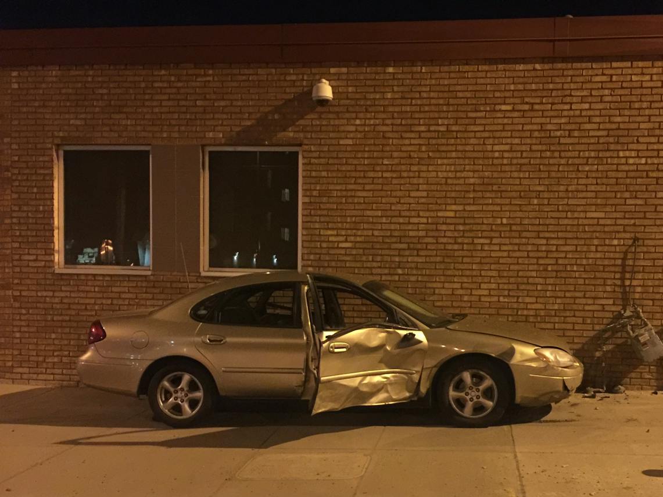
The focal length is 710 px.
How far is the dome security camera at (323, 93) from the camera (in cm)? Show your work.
Edges: (322, 78), (322, 105)
True size: about 34.4 cm
Apparent size = 105 - 78 = 27 px
Depth = focal length * true size / apparent size = 710 * 34.4 / 27 = 904.6 cm
